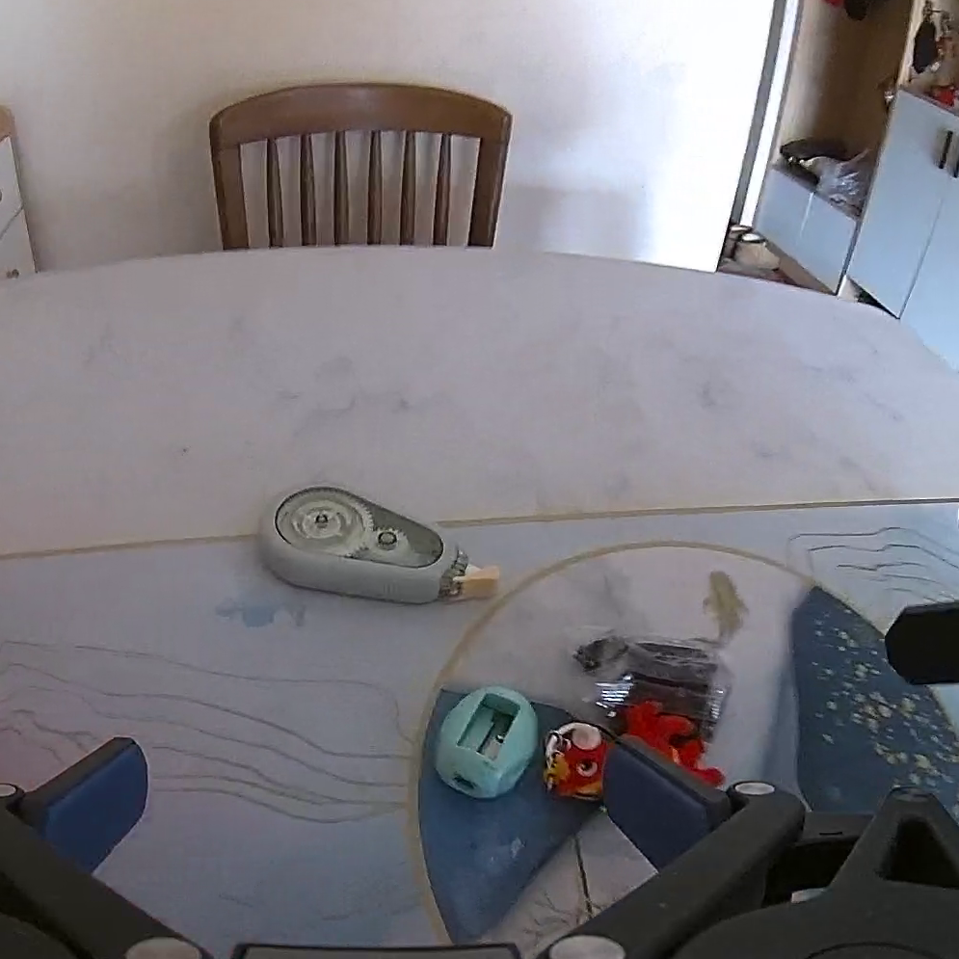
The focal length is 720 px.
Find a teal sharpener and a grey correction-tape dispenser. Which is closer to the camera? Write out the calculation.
Teal sharpener: pixel (483, 740), depth ~ 21.9 cm
Grey correction-tape dispenser: pixel (360, 547), depth ~ 27.9 cm
Comparison: 21.9 < 27.9
Answer: teal sharpener
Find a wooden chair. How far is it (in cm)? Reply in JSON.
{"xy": [360, 176], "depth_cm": 99.1}
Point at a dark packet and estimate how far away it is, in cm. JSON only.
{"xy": [664, 675], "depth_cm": 22.3}
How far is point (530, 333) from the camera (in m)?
0.424
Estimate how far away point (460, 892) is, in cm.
20.3
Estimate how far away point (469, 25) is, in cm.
86.8
